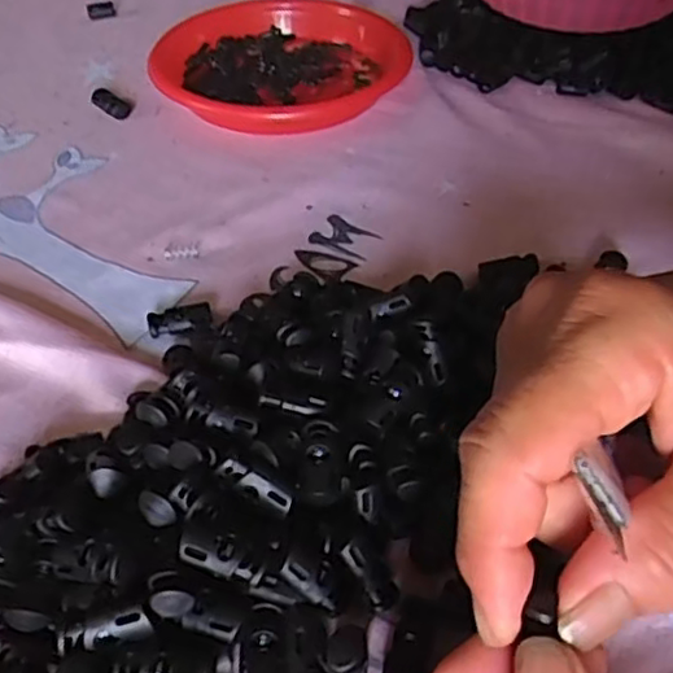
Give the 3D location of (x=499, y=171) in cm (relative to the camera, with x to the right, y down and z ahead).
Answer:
(9.0, -9.1, 41.7)

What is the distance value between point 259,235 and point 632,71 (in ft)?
0.86

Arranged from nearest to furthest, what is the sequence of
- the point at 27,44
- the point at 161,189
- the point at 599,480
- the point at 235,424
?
1. the point at 599,480
2. the point at 235,424
3. the point at 161,189
4. the point at 27,44

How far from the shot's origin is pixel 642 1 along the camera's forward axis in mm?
454

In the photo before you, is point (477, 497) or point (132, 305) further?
point (132, 305)

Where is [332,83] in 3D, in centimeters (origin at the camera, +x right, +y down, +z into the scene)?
(-0.3, -16.3, 48.7)

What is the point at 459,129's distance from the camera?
0.45 metres

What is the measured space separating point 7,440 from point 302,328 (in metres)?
0.12

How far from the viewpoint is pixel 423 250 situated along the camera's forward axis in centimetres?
37.0

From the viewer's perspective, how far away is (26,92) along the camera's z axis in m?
0.48

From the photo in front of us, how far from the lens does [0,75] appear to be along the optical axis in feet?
1.65

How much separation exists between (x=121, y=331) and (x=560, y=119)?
0.28 m

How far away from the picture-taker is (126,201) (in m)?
0.41

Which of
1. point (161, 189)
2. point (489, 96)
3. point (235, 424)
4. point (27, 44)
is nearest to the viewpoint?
point (235, 424)

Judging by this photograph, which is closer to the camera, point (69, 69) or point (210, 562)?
point (210, 562)

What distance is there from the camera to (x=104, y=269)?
370 mm

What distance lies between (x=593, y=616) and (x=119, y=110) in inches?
15.75

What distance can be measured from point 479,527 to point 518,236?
0.23m

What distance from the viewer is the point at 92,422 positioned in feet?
1.00

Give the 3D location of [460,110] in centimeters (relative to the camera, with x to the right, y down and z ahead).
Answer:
(7.6, -13.8, 46.2)

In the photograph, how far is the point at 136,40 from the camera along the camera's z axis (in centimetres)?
53.8

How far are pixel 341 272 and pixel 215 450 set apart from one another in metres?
0.13

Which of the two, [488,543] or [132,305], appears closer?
[488,543]
